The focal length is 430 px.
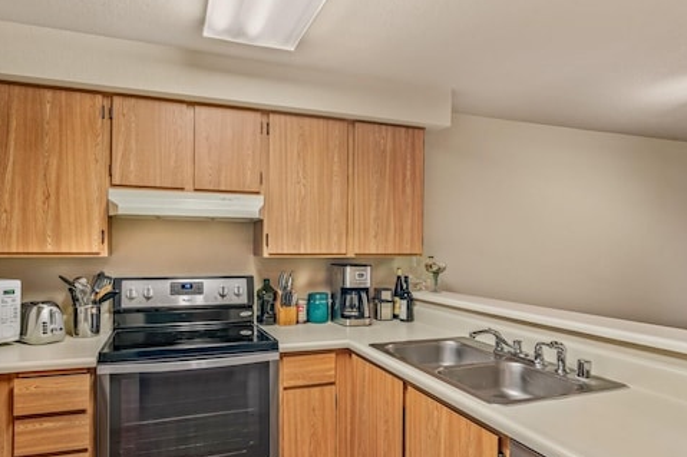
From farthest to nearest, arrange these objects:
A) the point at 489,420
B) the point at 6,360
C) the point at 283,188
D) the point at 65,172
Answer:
the point at 283,188
the point at 65,172
the point at 6,360
the point at 489,420

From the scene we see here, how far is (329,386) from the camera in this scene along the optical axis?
84.9 inches

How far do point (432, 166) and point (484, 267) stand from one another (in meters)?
0.89

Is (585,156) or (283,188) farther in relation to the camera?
(585,156)

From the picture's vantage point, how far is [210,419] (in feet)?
6.16

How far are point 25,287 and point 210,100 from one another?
1400 millimetres

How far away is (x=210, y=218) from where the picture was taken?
2.30 m

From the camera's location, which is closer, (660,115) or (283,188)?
(283,188)

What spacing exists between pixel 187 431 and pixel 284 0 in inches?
72.0

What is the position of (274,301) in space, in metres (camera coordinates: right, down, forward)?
(-0.43, 0.46, 2.61)

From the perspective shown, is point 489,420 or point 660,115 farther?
point 660,115

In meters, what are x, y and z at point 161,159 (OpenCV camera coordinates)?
(-0.95, -0.35, 2.15)

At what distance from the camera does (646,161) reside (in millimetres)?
4177

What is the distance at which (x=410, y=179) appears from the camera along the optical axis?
109 inches

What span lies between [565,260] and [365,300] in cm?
206

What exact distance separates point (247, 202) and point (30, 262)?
1.19 m

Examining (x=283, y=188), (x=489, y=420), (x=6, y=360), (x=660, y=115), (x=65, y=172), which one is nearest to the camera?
(x=489, y=420)

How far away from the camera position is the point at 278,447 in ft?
6.56

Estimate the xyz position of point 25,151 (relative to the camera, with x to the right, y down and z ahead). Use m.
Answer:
(-1.50, -0.36, 1.91)

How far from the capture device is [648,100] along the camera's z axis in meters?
3.11

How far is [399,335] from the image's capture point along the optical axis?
7.62ft

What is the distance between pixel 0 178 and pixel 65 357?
2.94 ft

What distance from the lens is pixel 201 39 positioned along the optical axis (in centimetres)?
204
